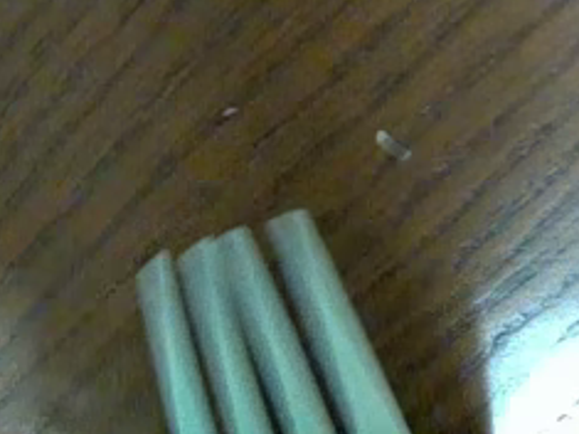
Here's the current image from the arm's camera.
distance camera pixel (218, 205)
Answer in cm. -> Approx. 8.3 centimeters.
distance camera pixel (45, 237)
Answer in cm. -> Approx. 8.5 centimeters.
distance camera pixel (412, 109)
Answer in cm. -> Approx. 7.8 centimeters.
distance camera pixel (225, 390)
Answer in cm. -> Approx. 8.6 centimeters.
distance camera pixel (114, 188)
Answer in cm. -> Approx. 8.3 centimeters.
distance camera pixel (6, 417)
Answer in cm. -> Approx. 9.4 centimeters.
